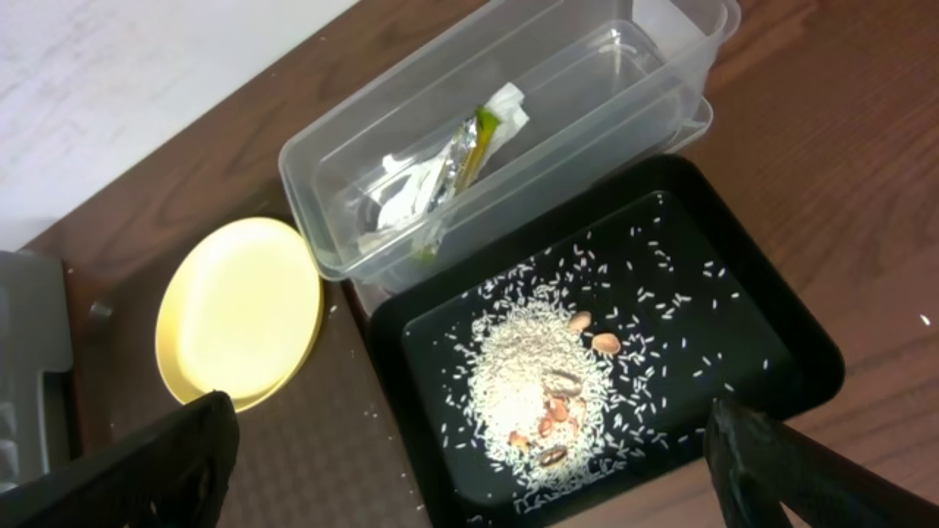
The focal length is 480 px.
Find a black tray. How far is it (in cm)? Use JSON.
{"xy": [781, 367], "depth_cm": 30.4}
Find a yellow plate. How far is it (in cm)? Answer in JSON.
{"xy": [242, 299], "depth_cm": 45.8}
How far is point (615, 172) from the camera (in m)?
0.37
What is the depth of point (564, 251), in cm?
37.3
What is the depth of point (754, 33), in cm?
38.7
